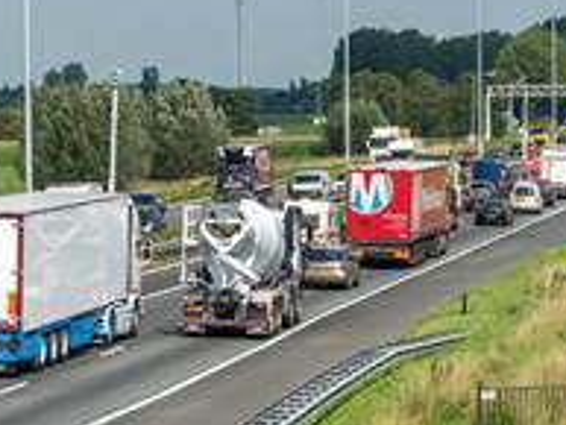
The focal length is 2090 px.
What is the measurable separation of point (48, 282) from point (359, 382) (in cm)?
883

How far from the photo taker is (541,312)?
2260 inches

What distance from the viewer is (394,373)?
157 feet

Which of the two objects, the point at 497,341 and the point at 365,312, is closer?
the point at 497,341

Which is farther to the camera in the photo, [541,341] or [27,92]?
[27,92]

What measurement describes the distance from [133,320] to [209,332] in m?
2.17

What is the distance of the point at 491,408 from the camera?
137 feet

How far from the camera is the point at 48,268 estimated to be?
49998 millimetres

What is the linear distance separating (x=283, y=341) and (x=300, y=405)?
52.5 feet

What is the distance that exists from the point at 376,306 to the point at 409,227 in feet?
41.1

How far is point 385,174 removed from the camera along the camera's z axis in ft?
254

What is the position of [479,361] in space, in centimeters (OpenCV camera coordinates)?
(443, 339, 4710)

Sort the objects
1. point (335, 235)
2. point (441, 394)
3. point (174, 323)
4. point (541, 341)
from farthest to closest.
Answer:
point (335, 235) → point (174, 323) → point (541, 341) → point (441, 394)

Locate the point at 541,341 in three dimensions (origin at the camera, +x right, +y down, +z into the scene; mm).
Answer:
(6396, 3212, 51634)

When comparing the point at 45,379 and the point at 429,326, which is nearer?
the point at 45,379

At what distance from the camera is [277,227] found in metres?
58.6

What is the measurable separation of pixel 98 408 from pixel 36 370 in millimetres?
6793

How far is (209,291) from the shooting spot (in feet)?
187

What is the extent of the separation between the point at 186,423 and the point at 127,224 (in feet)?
50.1

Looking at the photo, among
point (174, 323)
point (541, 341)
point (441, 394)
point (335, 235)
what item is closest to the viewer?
point (441, 394)

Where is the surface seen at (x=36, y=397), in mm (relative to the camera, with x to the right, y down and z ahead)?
(-5292, 4001, 46010)

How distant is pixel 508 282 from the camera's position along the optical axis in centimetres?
7087

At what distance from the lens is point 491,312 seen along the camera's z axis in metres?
60.7
